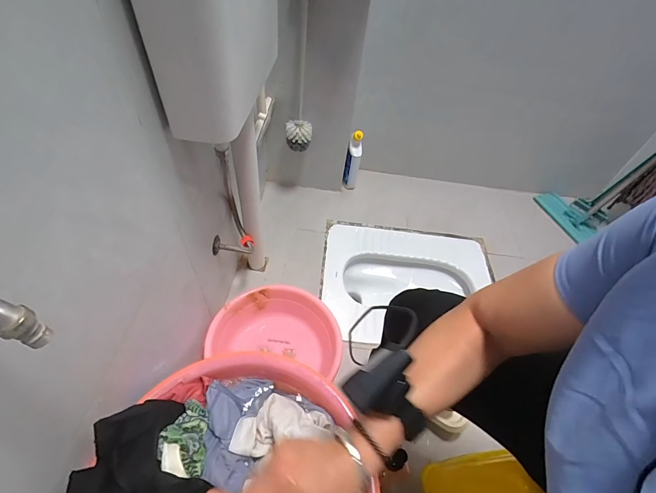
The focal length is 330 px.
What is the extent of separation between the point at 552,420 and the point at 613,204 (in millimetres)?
1279

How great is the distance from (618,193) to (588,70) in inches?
19.35

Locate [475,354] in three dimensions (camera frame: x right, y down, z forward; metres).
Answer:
(0.146, 0.107, 0.330)

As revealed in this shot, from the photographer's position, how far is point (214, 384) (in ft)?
1.59

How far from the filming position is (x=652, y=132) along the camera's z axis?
1.16 meters

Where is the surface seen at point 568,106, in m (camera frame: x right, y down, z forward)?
(0.718, -0.417, 0.994)

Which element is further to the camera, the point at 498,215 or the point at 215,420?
the point at 498,215

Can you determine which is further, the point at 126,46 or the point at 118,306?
the point at 118,306

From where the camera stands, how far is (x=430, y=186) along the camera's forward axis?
4.354ft

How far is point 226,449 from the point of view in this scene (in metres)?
0.44

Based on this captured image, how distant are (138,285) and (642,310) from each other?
551 millimetres

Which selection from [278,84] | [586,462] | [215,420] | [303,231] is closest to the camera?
[586,462]

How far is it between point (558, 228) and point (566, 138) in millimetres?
322

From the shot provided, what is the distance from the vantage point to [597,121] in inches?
42.41

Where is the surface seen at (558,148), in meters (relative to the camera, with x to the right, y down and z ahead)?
(0.808, -0.342, 1.169)

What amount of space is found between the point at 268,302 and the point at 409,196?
773 millimetres

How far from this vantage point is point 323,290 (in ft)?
3.16

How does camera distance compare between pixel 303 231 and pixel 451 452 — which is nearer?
pixel 451 452

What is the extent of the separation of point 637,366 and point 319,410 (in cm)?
39.0

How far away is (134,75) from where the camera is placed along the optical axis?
1.311 feet

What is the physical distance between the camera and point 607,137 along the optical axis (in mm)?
1146

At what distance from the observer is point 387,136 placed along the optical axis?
1084mm

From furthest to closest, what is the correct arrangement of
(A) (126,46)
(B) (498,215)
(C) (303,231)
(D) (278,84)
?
1. (B) (498,215)
2. (C) (303,231)
3. (D) (278,84)
4. (A) (126,46)
